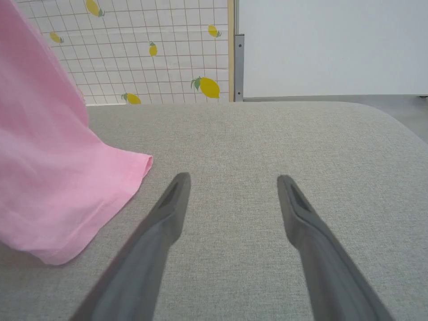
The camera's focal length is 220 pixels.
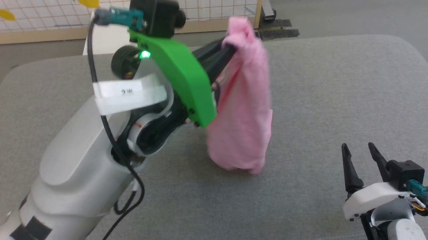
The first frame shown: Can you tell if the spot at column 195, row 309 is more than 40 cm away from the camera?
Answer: no
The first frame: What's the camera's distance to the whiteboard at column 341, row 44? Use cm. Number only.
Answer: 96
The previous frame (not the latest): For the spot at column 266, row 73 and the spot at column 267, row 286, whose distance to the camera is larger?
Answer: spot at column 266, row 73
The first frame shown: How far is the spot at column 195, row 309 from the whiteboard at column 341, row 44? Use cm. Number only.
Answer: 118
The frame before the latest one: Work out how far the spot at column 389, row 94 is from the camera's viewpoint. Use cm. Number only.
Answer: 110
